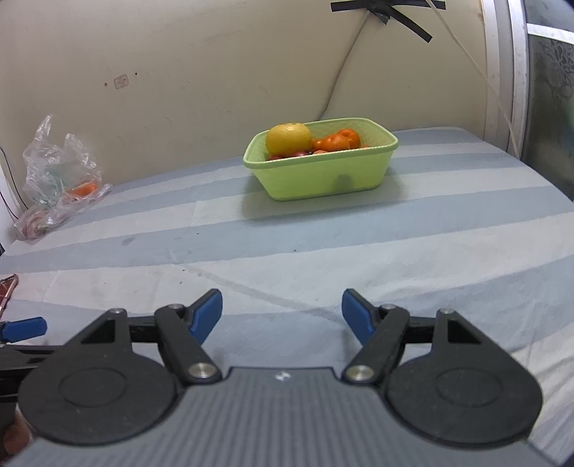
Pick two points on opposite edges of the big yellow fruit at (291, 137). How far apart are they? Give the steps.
Real span ≈ 6.4 cm
Edge pixels: (265, 143), (310, 134)
Span in pixels = √((310 − 265)² + (143 − 134)²) = 46 px
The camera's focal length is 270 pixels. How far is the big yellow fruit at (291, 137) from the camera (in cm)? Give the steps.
Depth = focal length × real span ÷ span in pixels = 270 × 6.4 ÷ 46 = 37.6 cm
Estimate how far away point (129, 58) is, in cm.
37.6
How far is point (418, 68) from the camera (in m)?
0.393
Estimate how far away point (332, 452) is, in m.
0.033
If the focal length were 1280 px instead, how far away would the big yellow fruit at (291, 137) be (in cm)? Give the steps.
Depth = focal length × real span ÷ span in pixels = 1280 × 6.4 ÷ 46 = 178.1 cm
